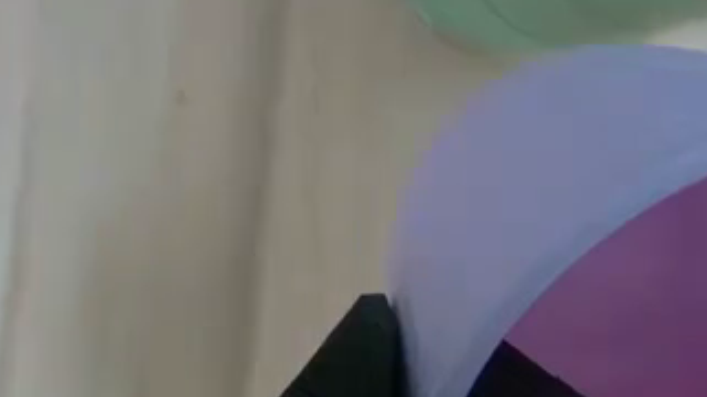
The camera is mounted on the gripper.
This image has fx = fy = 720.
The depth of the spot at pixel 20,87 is 9 in.
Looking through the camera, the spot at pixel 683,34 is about 11 in away.
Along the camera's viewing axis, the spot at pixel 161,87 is 10 in out.
